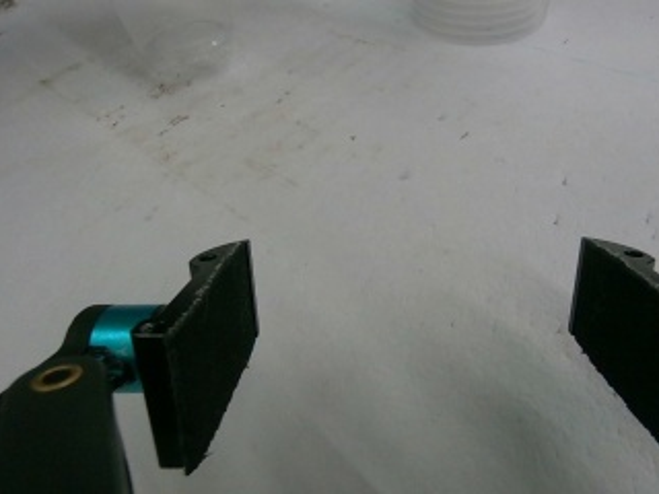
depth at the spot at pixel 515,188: 152 millimeters
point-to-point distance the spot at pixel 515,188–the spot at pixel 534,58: 89 millimeters
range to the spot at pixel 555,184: 151 millimeters
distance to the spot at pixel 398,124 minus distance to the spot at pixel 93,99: -46 millimeters
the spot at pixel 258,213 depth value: 161 millimeters
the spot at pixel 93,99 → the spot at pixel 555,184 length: 216 millimeters
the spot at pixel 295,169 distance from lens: 173 millimeters
